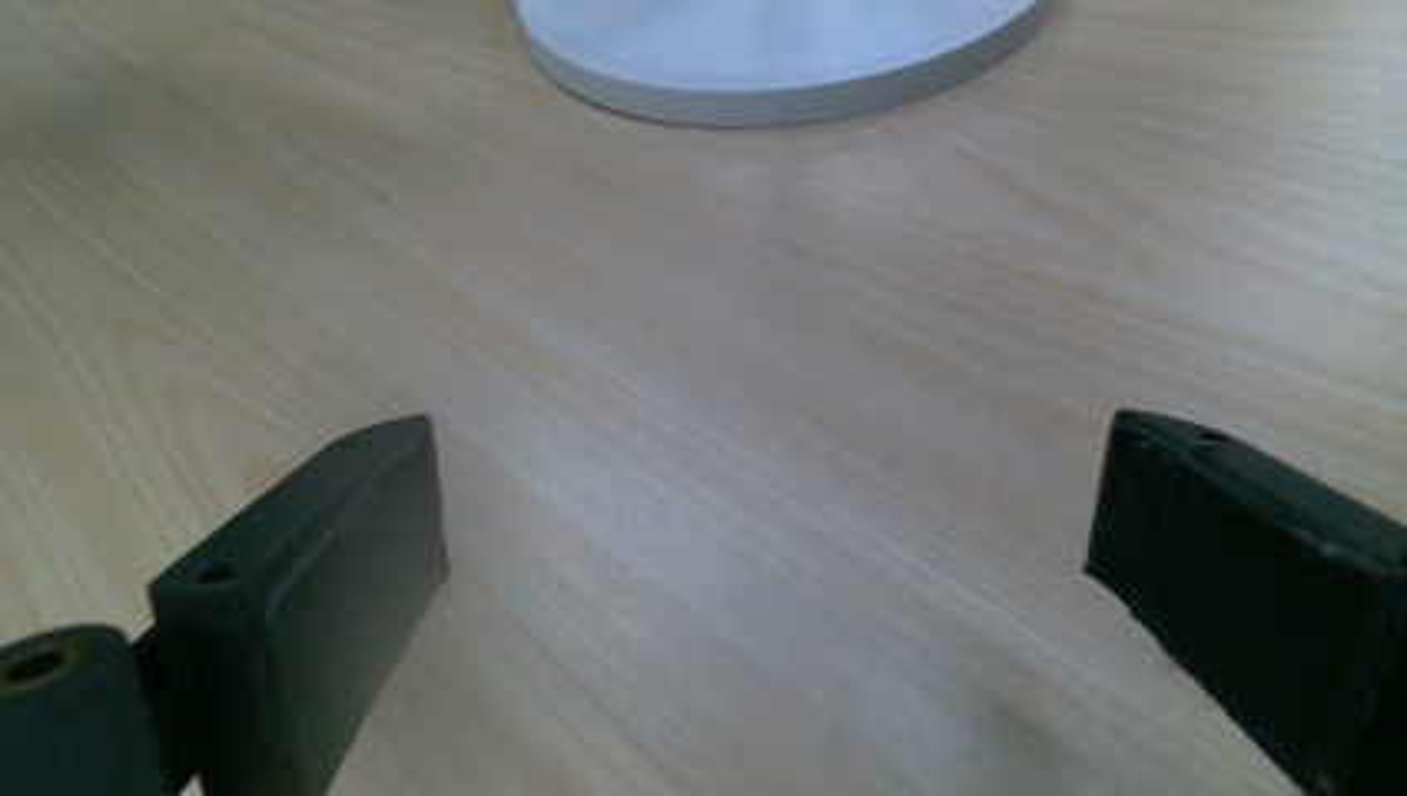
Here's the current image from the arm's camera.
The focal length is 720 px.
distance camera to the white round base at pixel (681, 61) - 231 mm
